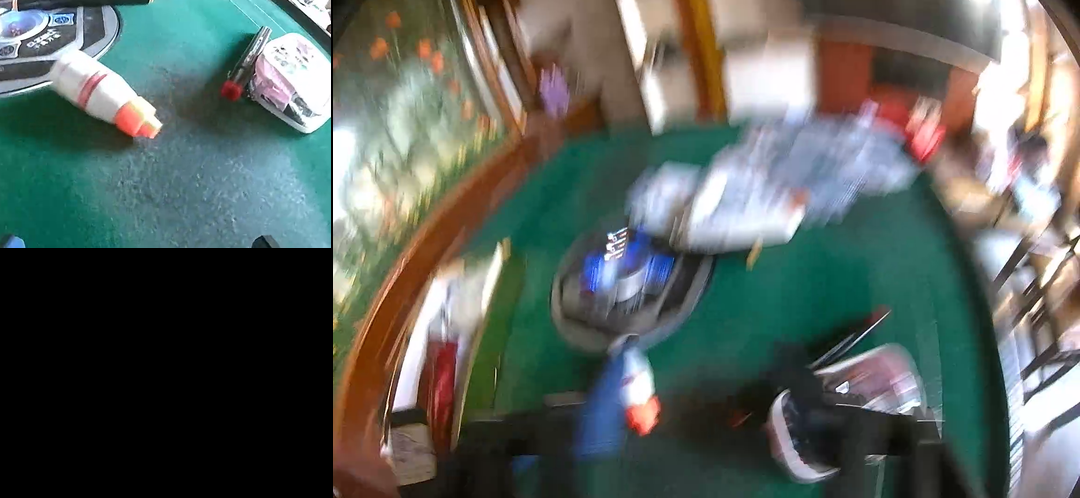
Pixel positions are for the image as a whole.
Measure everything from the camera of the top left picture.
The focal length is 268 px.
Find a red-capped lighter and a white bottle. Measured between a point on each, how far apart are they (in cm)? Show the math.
Red-capped lighter: at (244, 63), depth ≈ 18.8 cm
White bottle: at (103, 91), depth ≈ 14.4 cm
Offset in the image plane ≈ 10.9 cm
Depth offset = 18.8 − 14.4 = 4.4 cm
Total distance = √(offset in the image plane² + depth offset²) = √(10.9² + 4.4²) = 11.8 cm
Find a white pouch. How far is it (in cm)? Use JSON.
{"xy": [292, 81], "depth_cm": 16.0}
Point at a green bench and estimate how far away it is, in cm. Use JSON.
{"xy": [140, 197], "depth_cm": 13.5}
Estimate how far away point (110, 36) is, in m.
0.209
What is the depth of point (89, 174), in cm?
13.8
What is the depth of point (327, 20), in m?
1.449
